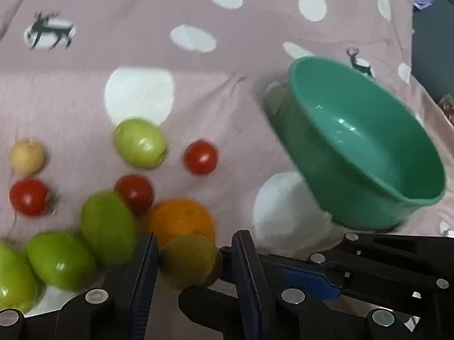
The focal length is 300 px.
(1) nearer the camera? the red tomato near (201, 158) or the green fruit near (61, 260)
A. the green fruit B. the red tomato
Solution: A.
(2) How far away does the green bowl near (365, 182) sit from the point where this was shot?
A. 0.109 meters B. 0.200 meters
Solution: B.
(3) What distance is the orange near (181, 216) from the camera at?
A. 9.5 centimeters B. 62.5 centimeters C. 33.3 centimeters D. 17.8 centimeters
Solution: D.
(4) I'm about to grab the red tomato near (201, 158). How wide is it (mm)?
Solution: 27 millimeters.
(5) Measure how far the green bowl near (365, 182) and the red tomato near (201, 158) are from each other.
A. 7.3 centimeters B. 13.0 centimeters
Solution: B.
